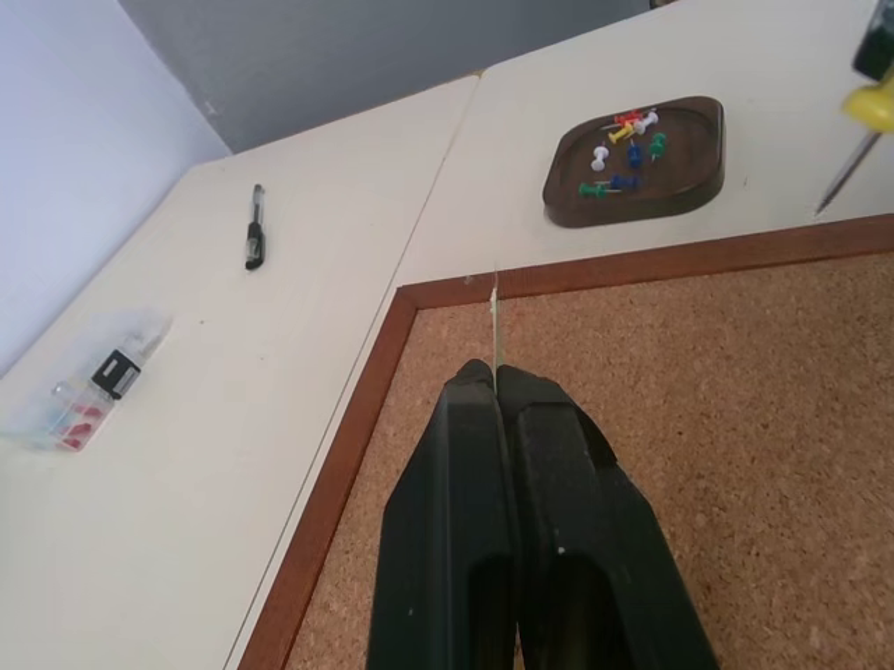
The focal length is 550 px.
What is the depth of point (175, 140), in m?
0.730
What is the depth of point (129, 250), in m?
0.589
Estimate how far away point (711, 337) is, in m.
0.198
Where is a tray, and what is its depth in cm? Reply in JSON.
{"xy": [699, 180], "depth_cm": 26.0}
